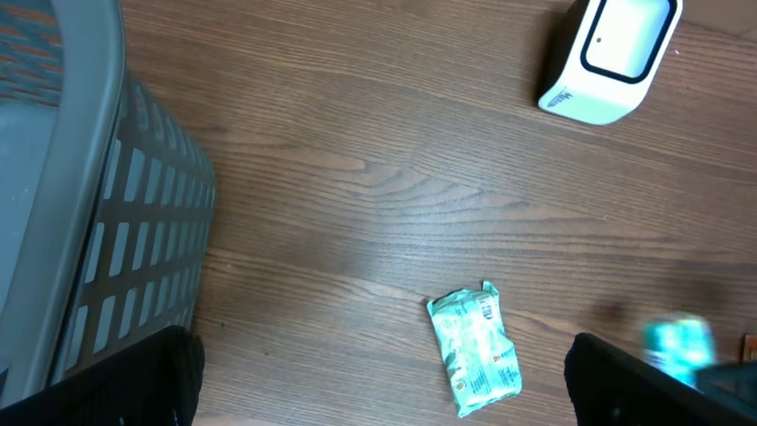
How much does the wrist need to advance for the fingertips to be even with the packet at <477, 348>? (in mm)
216 millimeters
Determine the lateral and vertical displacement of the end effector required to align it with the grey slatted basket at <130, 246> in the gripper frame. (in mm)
128 millimeters to the left, 29 millimeters down
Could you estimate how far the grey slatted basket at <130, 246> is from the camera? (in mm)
197 millimeters
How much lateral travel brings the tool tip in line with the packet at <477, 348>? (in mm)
97 millimeters to the right
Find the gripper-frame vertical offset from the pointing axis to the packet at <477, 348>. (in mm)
219 millimeters down
